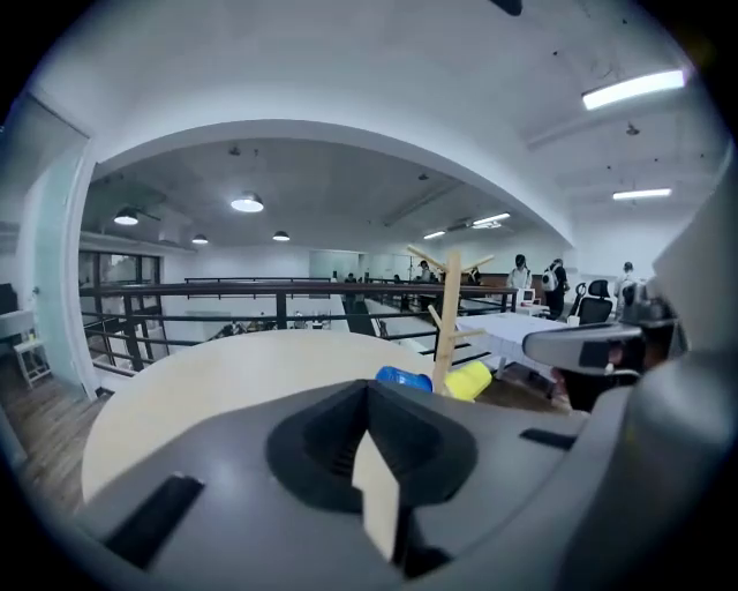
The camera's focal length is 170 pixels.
| distance the spot at 497,341 to the spot at 294,344 (centimetres) | 103.3 |
| the spot at 450,201 camera range (centimetres) | 444.8 |
| the spot at 510,315 depth (centimetres) | 134.2 |
| more distant: the spot at 284,291 or the spot at 497,341 | spot at 284,291 |
| range offset the spot at 283,308 behind the spot at 341,349 (centimetres) | 37.7 |
| dist the spot at 284,291 to the spot at 450,201 (centimetres) | 526.9 |
| measured depth of the spot at 294,344 (centimetres) | 69.0 |
